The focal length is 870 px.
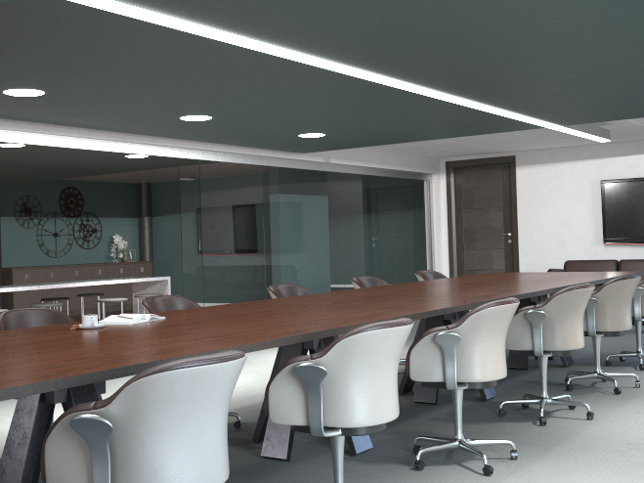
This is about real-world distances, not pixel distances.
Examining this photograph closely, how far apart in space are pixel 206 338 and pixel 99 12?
1472mm

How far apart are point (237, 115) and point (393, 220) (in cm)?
516

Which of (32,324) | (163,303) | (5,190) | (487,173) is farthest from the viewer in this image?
(5,190)

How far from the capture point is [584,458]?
4078mm

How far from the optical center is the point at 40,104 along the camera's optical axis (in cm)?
575

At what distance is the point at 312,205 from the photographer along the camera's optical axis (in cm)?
990

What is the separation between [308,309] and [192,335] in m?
1.20

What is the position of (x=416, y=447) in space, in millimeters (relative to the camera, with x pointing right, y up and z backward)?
(457, -993, -4208)

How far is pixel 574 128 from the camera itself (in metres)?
8.28

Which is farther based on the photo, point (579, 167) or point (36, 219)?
point (36, 219)

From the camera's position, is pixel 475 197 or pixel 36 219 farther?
pixel 36 219

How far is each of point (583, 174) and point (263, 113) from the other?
6163 millimetres

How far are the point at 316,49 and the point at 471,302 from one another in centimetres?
153

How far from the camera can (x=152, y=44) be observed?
13.7 feet

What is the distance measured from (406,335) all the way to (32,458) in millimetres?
1355

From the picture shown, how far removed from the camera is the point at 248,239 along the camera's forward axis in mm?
8906

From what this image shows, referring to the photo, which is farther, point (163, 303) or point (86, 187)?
point (86, 187)

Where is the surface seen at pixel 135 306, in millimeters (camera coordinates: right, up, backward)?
(-2299, -800, -10616)

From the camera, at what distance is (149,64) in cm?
463

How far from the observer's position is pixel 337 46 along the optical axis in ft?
14.4

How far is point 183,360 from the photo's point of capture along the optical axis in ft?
7.12

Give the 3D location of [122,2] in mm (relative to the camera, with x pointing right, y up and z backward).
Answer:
(-801, 960, -3455)

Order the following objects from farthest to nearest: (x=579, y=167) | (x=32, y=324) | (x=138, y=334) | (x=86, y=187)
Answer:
(x=86, y=187) > (x=579, y=167) > (x=32, y=324) > (x=138, y=334)
